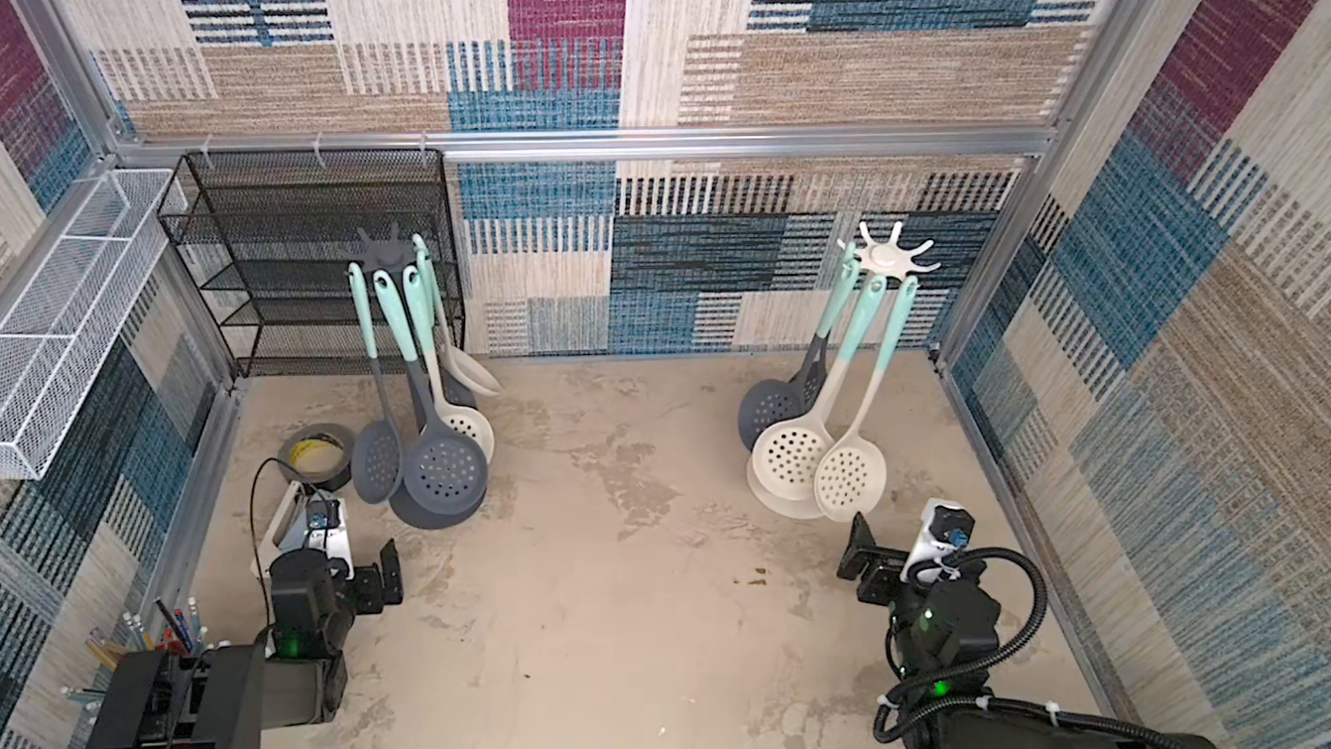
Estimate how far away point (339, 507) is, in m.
0.843
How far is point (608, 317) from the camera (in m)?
1.210
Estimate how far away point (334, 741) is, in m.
0.856
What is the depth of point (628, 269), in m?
1.139
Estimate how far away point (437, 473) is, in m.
0.920
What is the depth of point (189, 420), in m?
1.167
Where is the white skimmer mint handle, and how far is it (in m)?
(472, 373), 1.065 m
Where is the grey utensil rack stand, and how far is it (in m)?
(389, 255), 0.762 m
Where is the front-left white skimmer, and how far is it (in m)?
(465, 429), 0.955 m
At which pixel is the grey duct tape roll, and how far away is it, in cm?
(331, 484), 106.9 cm
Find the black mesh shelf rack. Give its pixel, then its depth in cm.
(271, 234), 108.2 cm
